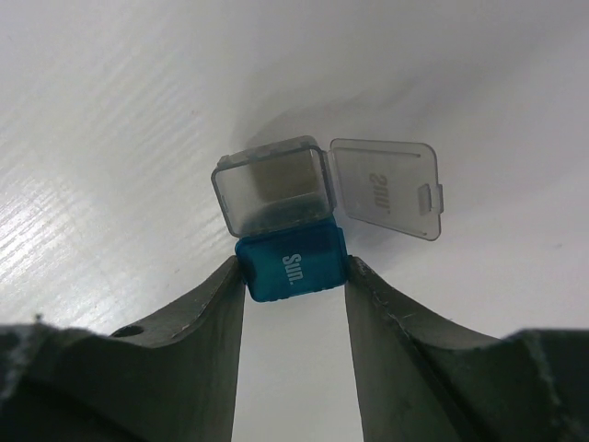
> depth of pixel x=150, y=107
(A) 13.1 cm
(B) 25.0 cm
(A) 13.1 cm
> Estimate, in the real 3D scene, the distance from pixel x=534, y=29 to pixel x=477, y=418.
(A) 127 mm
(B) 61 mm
(A) 127 mm
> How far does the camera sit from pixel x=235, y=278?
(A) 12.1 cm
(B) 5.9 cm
(A) 12.1 cm
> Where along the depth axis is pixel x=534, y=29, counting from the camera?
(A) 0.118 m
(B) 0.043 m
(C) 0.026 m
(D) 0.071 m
(A) 0.118 m
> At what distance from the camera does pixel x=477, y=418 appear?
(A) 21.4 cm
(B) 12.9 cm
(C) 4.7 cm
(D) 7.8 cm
(C) 4.7 cm
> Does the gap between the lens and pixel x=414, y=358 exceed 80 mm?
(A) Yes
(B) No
(B) No
